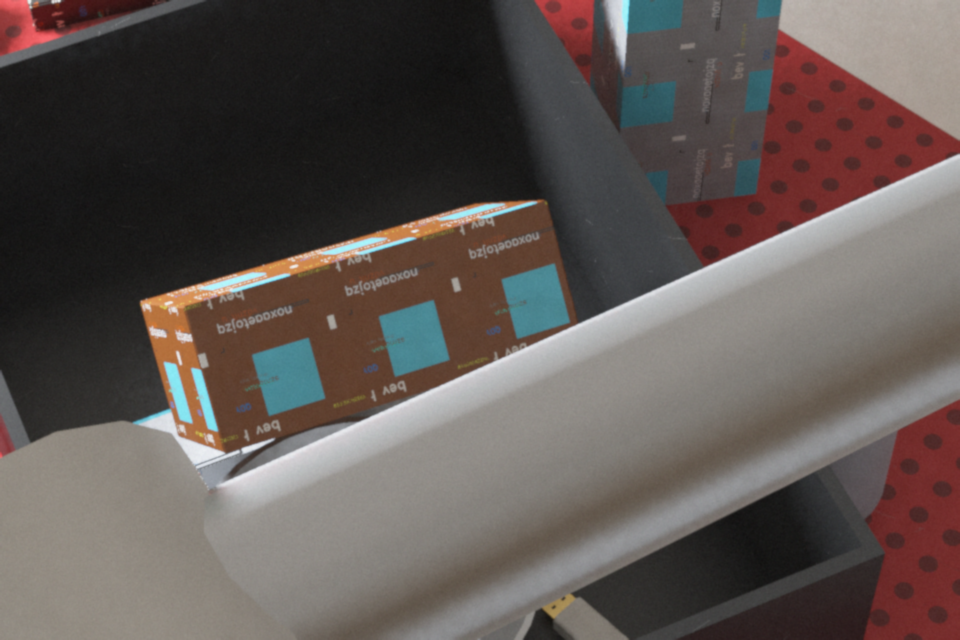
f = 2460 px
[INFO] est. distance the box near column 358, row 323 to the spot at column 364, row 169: 24.7 cm
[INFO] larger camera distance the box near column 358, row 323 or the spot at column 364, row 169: the spot at column 364, row 169
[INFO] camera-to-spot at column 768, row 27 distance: 114.3 cm
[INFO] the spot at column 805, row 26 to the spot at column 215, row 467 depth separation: 146.2 cm
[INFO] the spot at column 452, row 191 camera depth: 123.9 cm
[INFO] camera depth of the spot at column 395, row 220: 122.9 cm
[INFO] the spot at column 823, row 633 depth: 101.5 cm
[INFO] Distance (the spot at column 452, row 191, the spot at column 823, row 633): 33.5 cm
